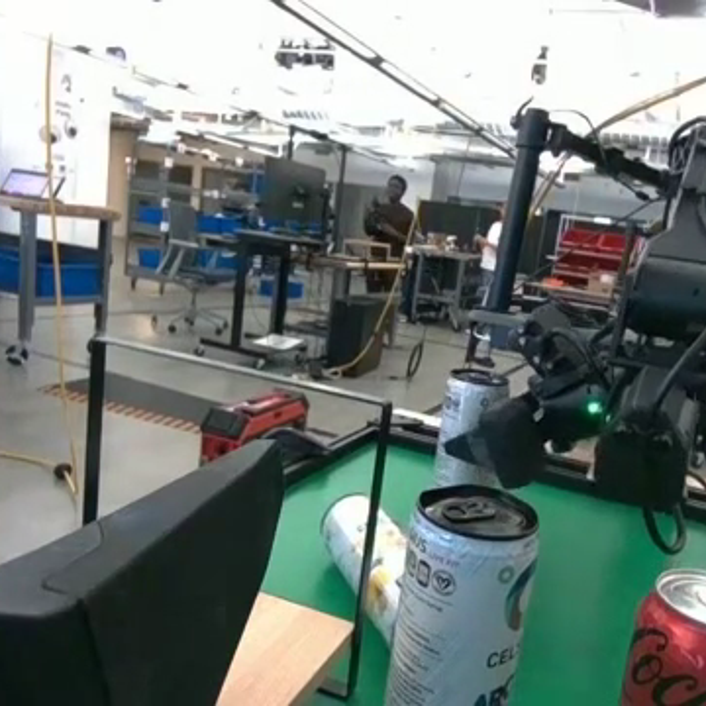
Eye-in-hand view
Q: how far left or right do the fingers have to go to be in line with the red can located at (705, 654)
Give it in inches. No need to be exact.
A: 4 in to the right
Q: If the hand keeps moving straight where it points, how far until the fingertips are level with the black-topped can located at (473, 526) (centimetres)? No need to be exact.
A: 13 cm
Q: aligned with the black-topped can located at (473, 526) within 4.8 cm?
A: no
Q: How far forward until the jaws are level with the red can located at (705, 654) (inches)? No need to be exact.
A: 4 in
